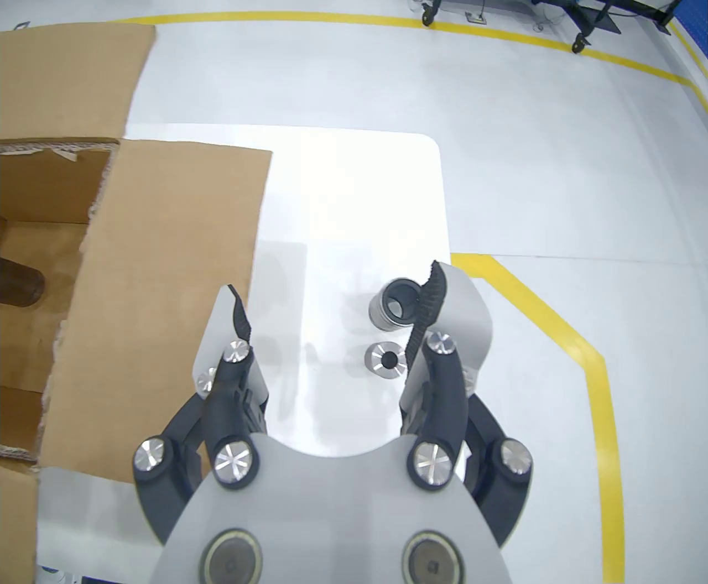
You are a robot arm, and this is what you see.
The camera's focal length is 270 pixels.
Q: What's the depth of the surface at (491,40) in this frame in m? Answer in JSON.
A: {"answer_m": 1.403}
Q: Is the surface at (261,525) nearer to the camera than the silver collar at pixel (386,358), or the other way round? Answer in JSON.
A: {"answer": "surface at (261,525)"}
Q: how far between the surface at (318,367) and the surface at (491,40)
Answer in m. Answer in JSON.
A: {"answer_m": 2.044}
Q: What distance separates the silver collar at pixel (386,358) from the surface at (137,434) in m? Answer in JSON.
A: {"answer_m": 0.210}
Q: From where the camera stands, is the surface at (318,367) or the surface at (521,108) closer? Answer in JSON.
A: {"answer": "surface at (318,367)"}
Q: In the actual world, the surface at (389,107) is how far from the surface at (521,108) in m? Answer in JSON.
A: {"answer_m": 0.702}
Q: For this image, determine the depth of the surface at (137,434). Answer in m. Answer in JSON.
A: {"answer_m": 0.143}
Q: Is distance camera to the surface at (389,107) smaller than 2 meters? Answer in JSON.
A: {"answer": true}
